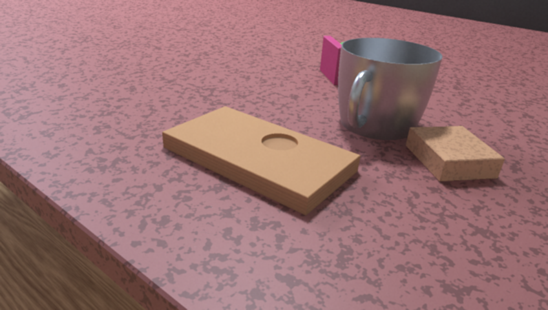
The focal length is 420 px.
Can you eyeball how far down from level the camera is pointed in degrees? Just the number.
29
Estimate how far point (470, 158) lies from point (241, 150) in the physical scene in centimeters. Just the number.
19.1
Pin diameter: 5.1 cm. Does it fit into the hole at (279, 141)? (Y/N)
N.
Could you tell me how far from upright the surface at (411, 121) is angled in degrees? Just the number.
12
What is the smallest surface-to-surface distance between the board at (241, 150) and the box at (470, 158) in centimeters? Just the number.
6.4
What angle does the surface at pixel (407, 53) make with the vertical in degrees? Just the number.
1
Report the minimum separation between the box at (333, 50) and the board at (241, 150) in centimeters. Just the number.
18.0
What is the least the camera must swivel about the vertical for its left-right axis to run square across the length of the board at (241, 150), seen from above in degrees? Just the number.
55
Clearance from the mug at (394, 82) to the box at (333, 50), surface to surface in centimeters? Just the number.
7.3
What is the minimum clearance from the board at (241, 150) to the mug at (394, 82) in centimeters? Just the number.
3.5
